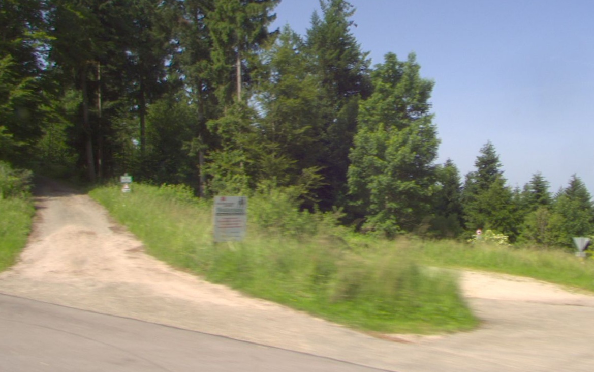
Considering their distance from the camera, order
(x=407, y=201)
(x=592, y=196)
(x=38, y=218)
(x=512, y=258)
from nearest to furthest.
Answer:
(x=38, y=218) → (x=512, y=258) → (x=407, y=201) → (x=592, y=196)

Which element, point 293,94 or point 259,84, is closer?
point 293,94

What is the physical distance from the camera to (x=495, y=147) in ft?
212

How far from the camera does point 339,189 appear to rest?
38694mm

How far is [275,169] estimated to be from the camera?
32.8 metres

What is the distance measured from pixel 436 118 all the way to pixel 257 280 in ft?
92.1

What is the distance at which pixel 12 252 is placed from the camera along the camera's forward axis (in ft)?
45.6

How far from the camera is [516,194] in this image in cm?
6414

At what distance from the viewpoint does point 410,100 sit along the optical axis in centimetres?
3447

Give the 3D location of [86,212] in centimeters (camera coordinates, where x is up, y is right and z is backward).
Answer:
(-125, -1017, -2501)

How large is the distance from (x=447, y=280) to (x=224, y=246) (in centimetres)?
525

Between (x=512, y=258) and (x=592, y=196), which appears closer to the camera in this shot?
(x=512, y=258)

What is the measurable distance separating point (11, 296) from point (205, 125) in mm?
36359

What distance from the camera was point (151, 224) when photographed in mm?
17033

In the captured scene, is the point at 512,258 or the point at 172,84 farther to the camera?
the point at 172,84

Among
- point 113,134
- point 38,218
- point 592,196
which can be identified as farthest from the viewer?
point 592,196

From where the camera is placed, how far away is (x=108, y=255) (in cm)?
1349

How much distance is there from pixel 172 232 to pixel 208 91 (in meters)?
28.2

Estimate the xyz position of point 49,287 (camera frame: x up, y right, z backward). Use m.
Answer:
(-1.77, -4.46, -9.38)

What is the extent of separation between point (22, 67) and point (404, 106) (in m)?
26.9

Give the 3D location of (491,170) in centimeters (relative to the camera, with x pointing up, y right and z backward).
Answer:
(194, 2592, -6469)

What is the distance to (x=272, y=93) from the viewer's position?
3355 centimetres

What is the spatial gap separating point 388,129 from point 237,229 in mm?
24450
